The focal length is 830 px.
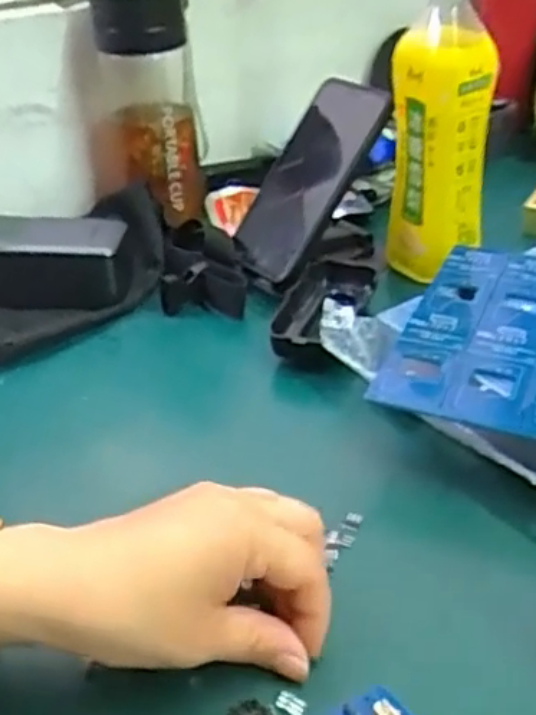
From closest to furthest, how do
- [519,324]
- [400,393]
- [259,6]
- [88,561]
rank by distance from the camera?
[88,561], [400,393], [519,324], [259,6]

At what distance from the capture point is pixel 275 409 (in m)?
0.534

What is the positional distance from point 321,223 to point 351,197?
0.332 feet

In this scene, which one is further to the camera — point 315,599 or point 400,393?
point 400,393

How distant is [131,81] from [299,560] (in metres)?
0.463

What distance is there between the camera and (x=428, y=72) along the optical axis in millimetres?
537

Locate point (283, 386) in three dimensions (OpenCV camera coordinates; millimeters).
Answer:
(10, 19, 537)

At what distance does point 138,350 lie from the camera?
0.581 metres

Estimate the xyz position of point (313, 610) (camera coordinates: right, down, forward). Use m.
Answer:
(0.019, 0.105, 0.345)

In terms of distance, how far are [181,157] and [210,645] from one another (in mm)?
452

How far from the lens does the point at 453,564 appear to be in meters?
0.417

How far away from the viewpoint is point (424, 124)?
1.852ft

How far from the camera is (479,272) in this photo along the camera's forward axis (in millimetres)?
547

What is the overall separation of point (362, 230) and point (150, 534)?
415 millimetres

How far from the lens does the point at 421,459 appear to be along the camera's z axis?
1.540 ft

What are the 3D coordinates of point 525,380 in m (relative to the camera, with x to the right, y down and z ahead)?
(0.139, 0.012, 0.444)

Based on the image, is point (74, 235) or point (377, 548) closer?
point (377, 548)

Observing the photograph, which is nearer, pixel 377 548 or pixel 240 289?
pixel 377 548

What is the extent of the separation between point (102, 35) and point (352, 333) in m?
0.314

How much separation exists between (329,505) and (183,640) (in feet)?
0.591

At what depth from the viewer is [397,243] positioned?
629 millimetres

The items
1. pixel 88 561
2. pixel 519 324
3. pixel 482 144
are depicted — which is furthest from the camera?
pixel 482 144

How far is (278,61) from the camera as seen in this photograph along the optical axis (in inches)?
30.89
